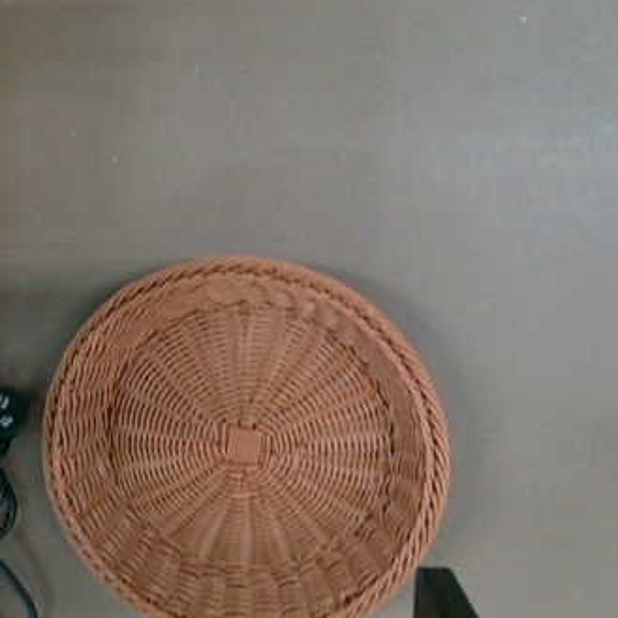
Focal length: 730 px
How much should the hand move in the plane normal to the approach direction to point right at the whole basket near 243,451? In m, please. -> right by 0.001 m, down by 0.095 m
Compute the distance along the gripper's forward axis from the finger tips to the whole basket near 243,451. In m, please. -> 0.382 m
